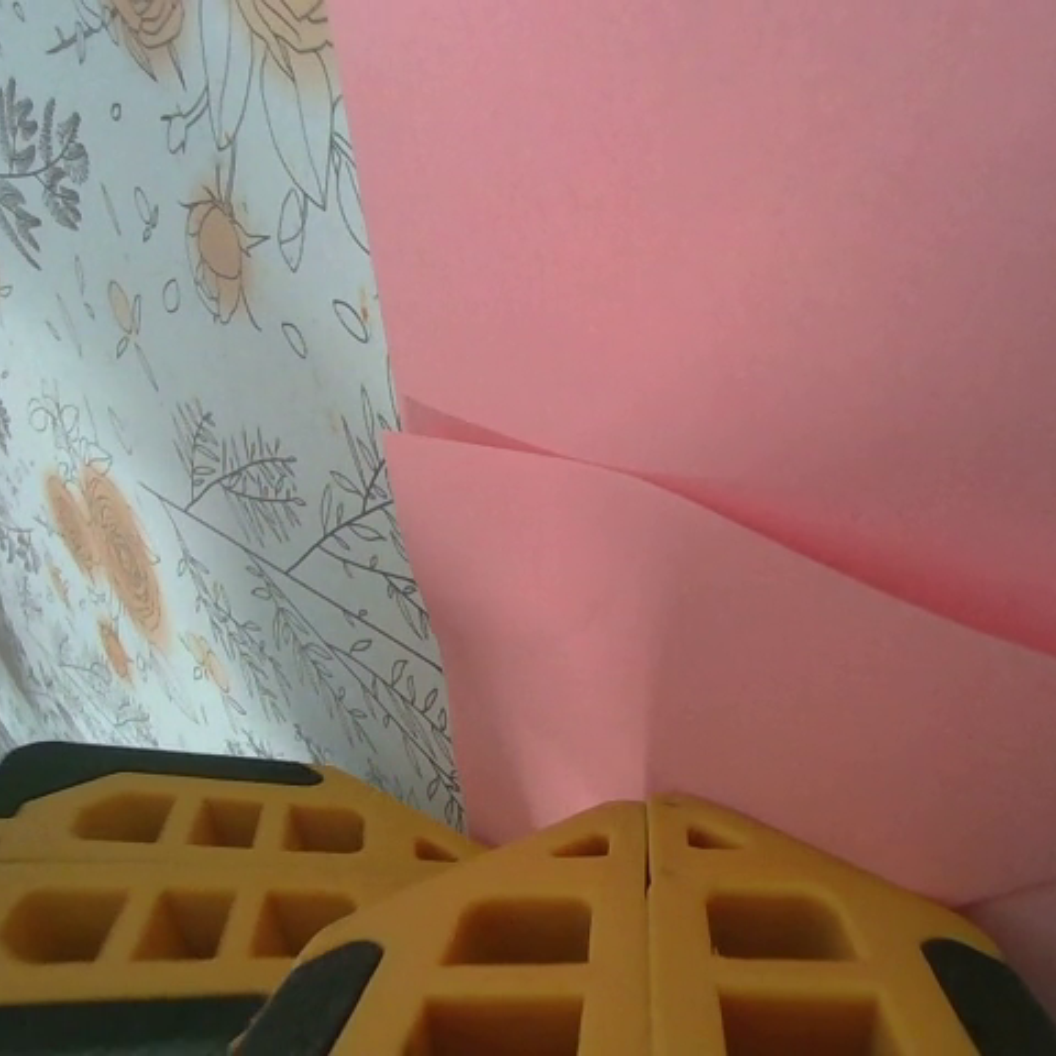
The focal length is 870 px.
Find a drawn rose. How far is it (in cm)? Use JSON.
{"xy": [122, 548], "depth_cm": 20.8}
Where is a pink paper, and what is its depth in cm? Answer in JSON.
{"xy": [958, 291], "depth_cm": 5.4}
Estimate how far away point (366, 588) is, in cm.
12.4
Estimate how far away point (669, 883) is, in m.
0.072
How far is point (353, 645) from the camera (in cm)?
13.4
